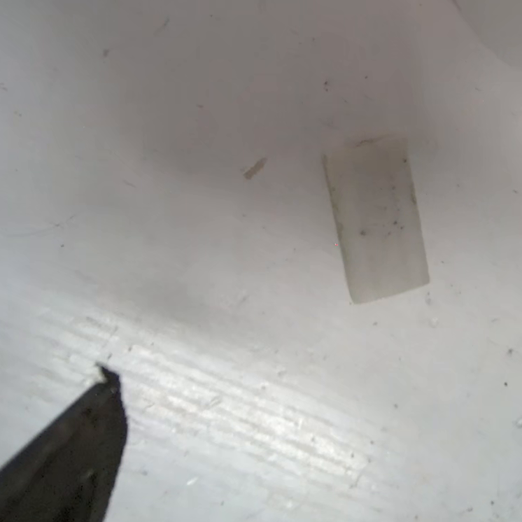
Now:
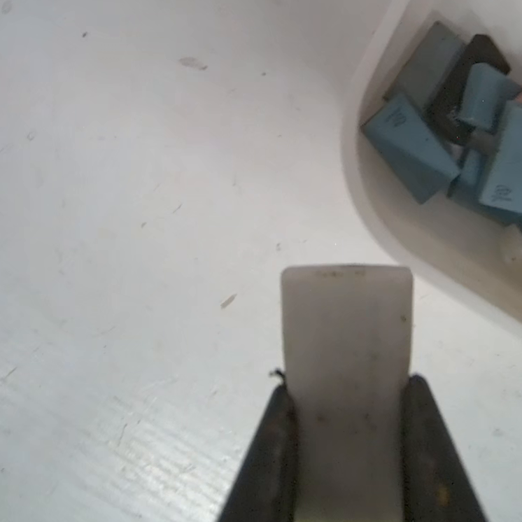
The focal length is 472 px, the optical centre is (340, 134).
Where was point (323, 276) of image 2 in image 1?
moved
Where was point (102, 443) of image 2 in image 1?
[75, 384]
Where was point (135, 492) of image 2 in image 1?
[135, 443]
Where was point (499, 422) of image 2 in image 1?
out of view
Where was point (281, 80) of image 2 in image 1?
out of view
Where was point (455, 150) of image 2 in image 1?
out of view
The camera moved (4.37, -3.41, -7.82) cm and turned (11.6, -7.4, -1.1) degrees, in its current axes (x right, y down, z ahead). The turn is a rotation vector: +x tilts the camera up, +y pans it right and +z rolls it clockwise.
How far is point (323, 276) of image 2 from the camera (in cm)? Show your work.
Match in image 1: it moved, so can't triangulate
Depth by eye ≈ 9.0 cm
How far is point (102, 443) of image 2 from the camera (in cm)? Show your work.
Match in image 1: (75, 384)
Lens distortion: small, but non-square pixels can throw off triangulation
Depth by eye ≈ 20.6 cm
